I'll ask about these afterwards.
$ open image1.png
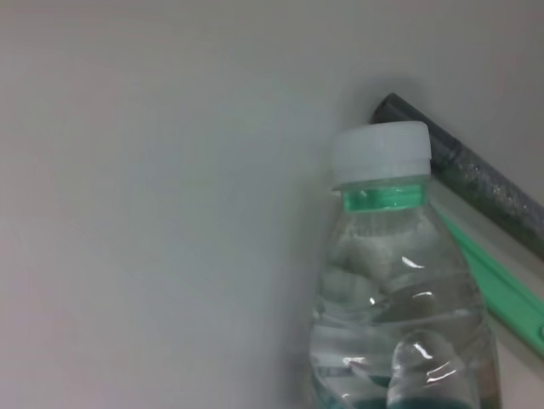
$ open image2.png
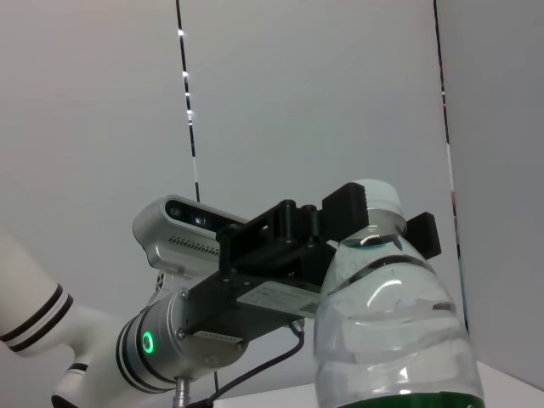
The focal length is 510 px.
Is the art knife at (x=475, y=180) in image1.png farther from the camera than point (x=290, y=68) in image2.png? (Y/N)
N
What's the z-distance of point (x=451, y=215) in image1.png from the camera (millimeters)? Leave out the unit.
203
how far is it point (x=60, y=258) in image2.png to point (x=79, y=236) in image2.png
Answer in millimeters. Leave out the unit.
40
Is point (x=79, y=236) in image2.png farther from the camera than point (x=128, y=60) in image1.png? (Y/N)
Y
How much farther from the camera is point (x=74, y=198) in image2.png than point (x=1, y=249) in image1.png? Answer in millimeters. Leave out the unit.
539
